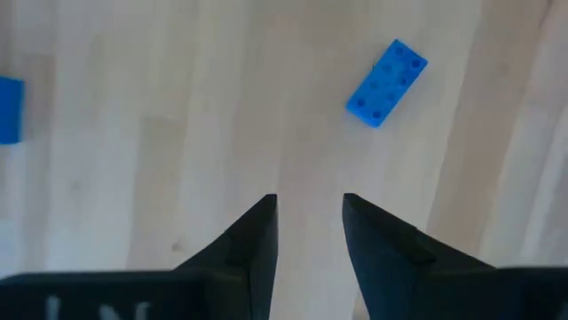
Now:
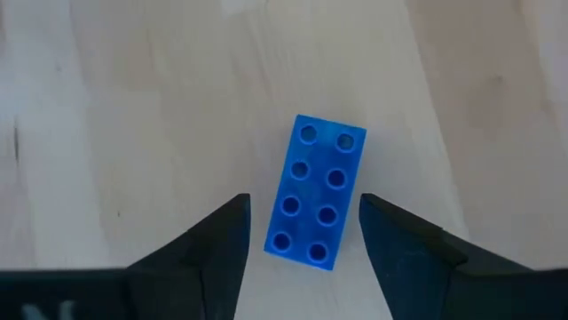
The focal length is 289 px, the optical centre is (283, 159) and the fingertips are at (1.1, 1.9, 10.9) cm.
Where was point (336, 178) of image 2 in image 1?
[401, 81]
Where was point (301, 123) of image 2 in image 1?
[396, 44]
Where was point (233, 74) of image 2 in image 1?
out of view
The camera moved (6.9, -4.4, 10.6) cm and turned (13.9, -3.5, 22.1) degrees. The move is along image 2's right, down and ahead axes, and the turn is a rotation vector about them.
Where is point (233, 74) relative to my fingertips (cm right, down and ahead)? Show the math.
Same point in image 1: out of view, so can't triangulate
Depth by eye ≈ 15.8 cm
Right of the camera = (x - centre x) · depth / focal length = (233 - 283) · 15.8 / 289 = -2.7 cm
Down from the camera = (y - centre y) · depth / focal length = (74 - 159) · 15.8 / 289 = -4.6 cm
From the fingertips = (right, down, depth) - fingertips = (-2.7, -4.6, 15.8) - (1.1, 1.9, 10.9) = (-3.8, -6.5, 4.9) cm
Between the fingers? no
